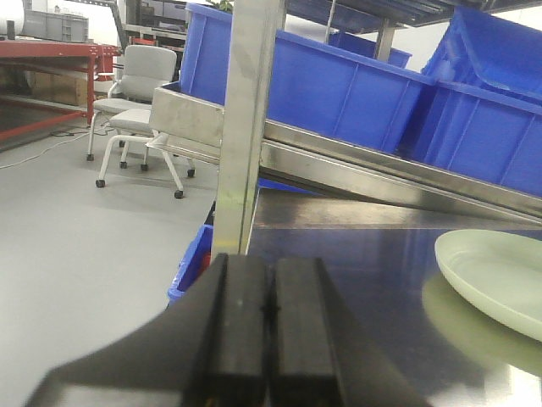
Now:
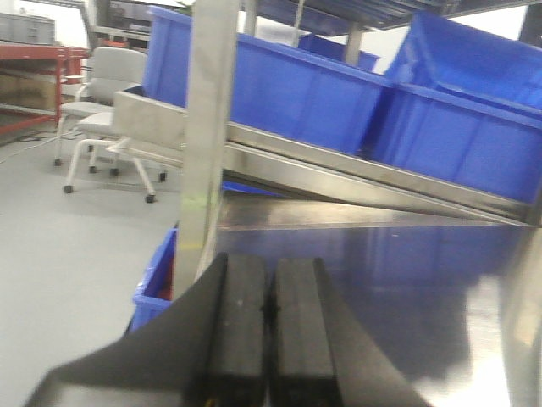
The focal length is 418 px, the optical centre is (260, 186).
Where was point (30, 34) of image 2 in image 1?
[65, 32]
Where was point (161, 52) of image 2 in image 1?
[197, 49]
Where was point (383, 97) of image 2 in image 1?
[423, 95]
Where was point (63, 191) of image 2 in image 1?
[96, 185]
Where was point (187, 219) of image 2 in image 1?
[223, 216]
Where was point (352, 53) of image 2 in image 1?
[384, 51]
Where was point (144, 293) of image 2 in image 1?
[178, 288]
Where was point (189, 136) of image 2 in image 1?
[226, 134]
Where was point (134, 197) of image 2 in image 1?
[164, 192]
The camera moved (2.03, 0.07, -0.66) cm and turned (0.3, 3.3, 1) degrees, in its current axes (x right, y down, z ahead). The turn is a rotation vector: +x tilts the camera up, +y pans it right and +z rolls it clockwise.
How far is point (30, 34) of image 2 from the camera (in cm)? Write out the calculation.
In image 1: (65, 32)
Lens distortion: small
Corrected for the turn = (65, 32) rotated by (-0.3, -3.3, -1) degrees = (33, 34)
Parallax in x = 33 - 30 = 3 px, too small to triangulate
Depth by eye ~ 276.5 cm
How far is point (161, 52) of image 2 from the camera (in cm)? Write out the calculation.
In image 1: (197, 49)
Lens distortion: small
Corrected for the turn = (197, 49) rotated by (-0.3, -3.3, -1) degrees = (170, 51)
Parallax in x = 170 - 161 = 9 px, too small to triangulate
Depth by eye ~ 76.1 cm
